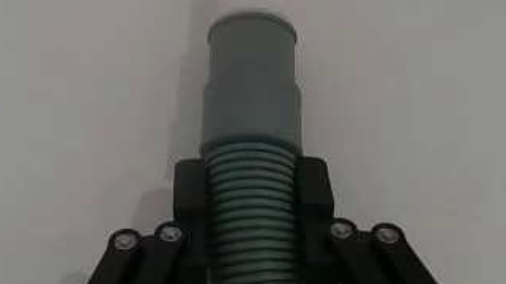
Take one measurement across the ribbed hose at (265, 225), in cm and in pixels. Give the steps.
Physical span ≈ 2.1 cm
Edge pixels: (212, 227), (296, 224)
Span in the image = √((296 - 212)² + (227 - 224)²) = 84 px
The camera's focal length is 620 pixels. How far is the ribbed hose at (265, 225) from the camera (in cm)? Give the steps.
Distance from the camera = focal length × physical span / span in the image = 620 × 2.1 / 84 = 15.5 cm
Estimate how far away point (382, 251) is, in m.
0.141
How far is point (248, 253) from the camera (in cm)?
14.9
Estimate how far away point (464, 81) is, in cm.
19.8
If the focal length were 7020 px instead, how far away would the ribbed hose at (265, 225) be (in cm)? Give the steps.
Distance from the camera = focal length × physical span / span in the image = 7020 × 2.1 / 84 = 175.5 cm
